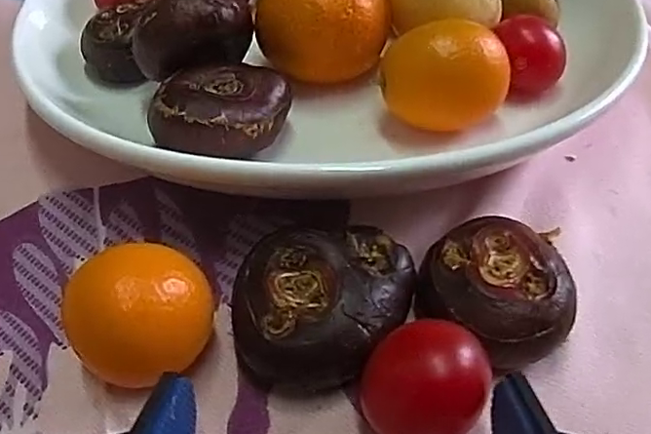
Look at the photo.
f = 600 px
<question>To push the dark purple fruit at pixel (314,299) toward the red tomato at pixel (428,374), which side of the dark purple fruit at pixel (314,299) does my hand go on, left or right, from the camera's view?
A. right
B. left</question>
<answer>B</answer>
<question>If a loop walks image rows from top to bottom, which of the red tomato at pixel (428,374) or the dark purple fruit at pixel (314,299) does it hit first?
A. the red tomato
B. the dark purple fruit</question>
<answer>B</answer>
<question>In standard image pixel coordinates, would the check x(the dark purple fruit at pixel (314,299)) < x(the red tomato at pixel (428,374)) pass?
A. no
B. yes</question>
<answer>B</answer>
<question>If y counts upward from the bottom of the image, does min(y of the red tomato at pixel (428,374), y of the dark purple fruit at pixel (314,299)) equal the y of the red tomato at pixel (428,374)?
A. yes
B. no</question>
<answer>A</answer>
